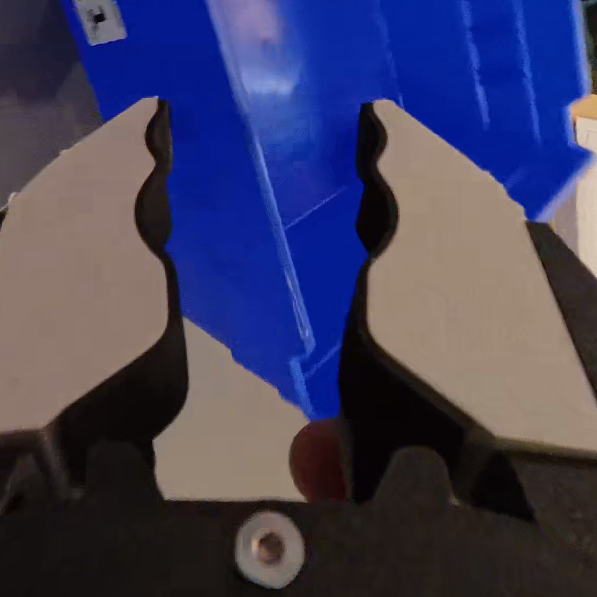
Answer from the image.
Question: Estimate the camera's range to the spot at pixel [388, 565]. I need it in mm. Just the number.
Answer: 56

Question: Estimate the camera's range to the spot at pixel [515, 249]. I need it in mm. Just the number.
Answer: 89

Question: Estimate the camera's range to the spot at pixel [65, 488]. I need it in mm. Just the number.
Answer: 72

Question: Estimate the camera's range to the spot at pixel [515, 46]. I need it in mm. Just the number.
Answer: 271

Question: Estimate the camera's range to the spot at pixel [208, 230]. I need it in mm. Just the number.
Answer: 177

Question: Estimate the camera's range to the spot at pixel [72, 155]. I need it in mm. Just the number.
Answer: 98

